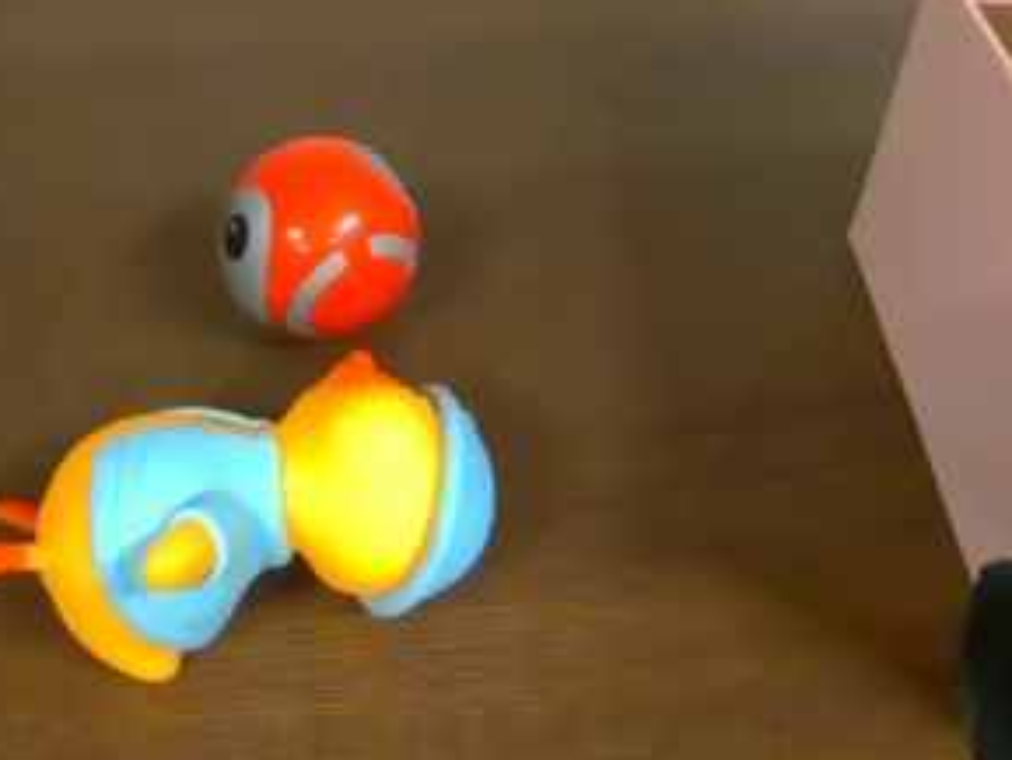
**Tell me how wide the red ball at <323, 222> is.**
5.5 centimeters

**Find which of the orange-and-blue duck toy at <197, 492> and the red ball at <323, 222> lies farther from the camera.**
the red ball

